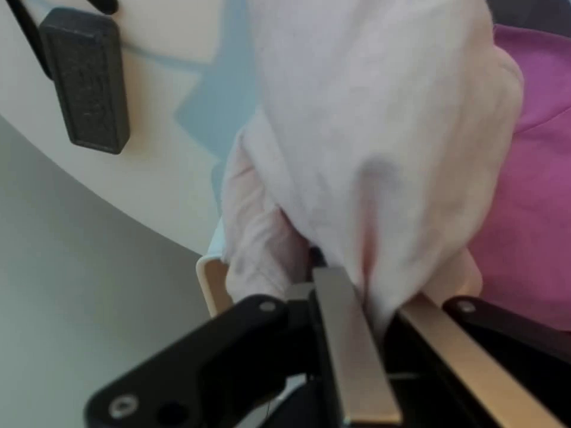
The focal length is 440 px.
The surface at column 72, row 31 lies at a distance from the pale cloth at column 368, row 149 of about 30.0 cm.
The distance from the surface at column 398, row 41 to the surface at column 163, row 78 is 30.2 cm.
As for the surface at column 398, row 41 and the surface at column 82, row 62, the farther away is the surface at column 82, row 62.
The surface at column 163, row 78 sits 37.0 cm from the camera.
From the viewpoint of this photo, the pale cloth at column 368, row 149 is 10.9 cm away.
The depth of the surface at column 178, row 205 is 51.3 cm.
